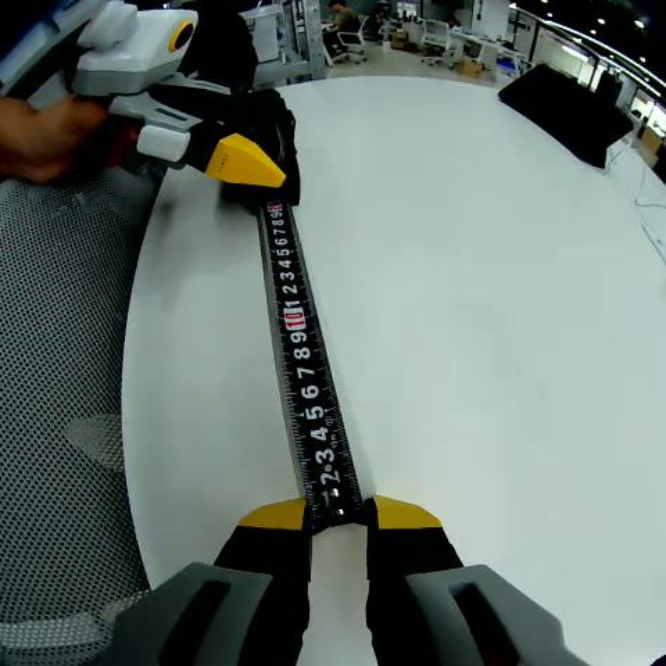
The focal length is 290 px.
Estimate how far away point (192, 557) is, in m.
0.114
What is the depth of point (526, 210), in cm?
19.5
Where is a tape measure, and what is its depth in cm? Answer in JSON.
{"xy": [323, 458], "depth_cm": 11.3}
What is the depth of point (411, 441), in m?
0.135
